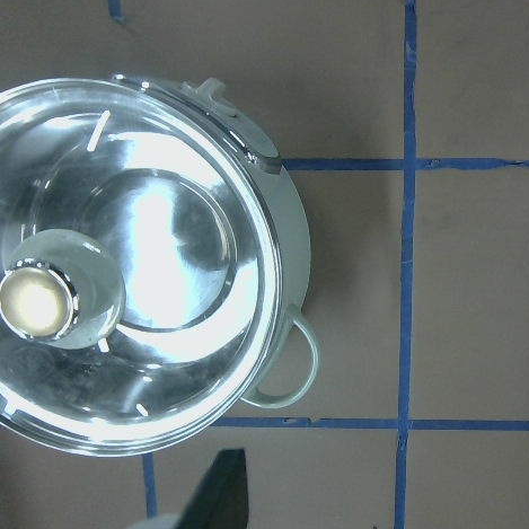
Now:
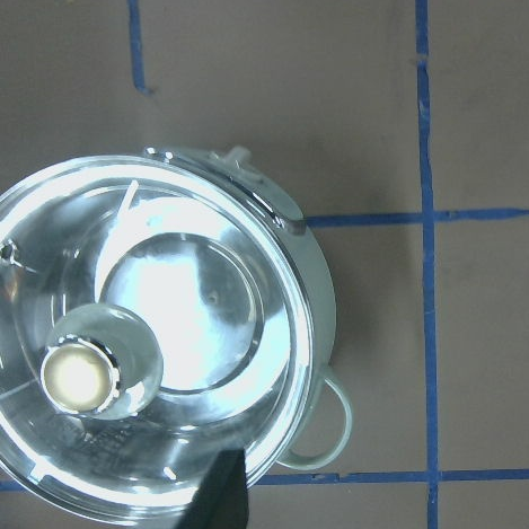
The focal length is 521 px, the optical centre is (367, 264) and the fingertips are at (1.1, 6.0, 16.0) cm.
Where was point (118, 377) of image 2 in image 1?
[76, 305]
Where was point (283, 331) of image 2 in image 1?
[254, 271]
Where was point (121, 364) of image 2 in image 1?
[79, 293]
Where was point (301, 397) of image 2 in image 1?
[267, 336]
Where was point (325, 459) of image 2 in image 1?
[291, 398]
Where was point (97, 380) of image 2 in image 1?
[55, 307]
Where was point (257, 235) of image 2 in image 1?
[227, 169]
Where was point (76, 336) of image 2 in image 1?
[34, 261]
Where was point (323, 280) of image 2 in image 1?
[298, 223]
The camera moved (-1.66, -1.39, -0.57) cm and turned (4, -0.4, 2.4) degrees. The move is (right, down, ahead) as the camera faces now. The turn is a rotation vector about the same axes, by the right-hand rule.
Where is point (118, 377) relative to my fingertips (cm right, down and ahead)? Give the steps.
Match in image 1: (76, 305)
Lens distortion: small
Without the rotation = (76, 305) rotated by (-4, 0.4, -2.4) degrees = (81, 354)
Disparity in x = 81 - 118 = -37 px
Pixels from centre = 81 - 367 = -286 px
Depth = (focal length · move right - pixels from centre · move ahead) / disparity = (521 · (-1.66) - (-286) · (-0.57)) / (-37) = (-864.86 - 163.02) / (-37) = -1027.88 / (-37) = 27.8 cm
Right of the camera = (x - centre x) · depth / focal length = (118 - 367) · 27.8 / 521 = -13.3 cm
Down from the camera = (y - centre y) · depth / focal length = (377 - 264) · 27.8 / 521 = 6.0 cm
Offset = (right, down, depth) - fingertips = (-13.3, 6.0, 27.8) - (1.1, 6.0, 16.0) = (-14.4, 0.0, 11.8) cm
If I closed now, would that point be between the fingertips? no
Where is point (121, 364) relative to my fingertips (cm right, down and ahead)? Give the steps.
Match in image 1: (79, 293)
Lens distortion: small
Without the rotation = (79, 293) rotated by (-4, 0.4, -2.4) degrees = (84, 342)
Disparity in x = 84 - 121 = -37 px
Pixels from centre = 84 - 367 = -283 px
Depth = (focal length · move right - pixels from centre · move ahead) / disparity = (521 · (-1.66) - (-283) · (-0.57)) / (-37) = (-864.86 - 161.31) / (-37) = -1026.17 / (-37) = 27.7 cm
Right of the camera = (x - centre x) · depth / focal length = (121 - 367) · 27.7 / 521 = -13.1 cm
Down from the camera = (y - centre y) · depth / focal length = (364 - 264) · 27.7 / 521 = 5.3 cm
Offset = (right, down, depth) - fingertips = (-13.1, 5.3, 27.7) - (1.1, 6.0, 16.0) = (-14.2, -0.7, 11.7) cm
If I closed now, would that point be between the fingertips? no
